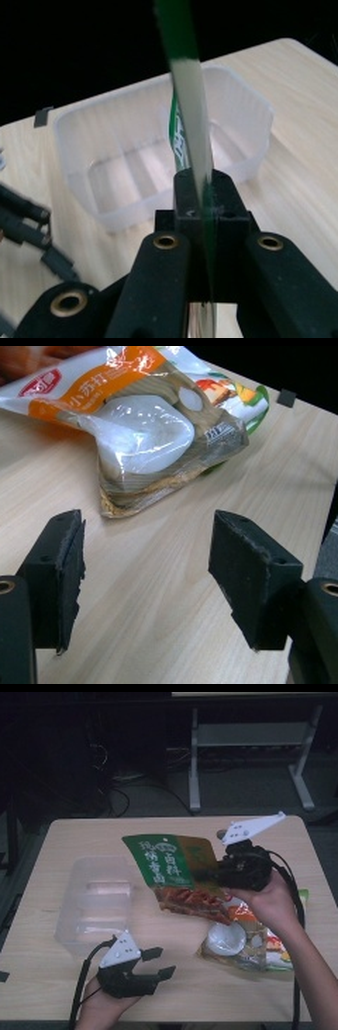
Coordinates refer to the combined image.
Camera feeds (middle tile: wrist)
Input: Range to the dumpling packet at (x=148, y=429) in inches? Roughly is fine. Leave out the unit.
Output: 9
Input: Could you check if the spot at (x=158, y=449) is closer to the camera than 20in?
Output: Yes
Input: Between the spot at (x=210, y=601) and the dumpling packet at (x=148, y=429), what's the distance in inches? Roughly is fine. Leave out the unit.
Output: 5
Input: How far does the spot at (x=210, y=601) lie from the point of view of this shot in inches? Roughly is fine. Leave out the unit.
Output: 8
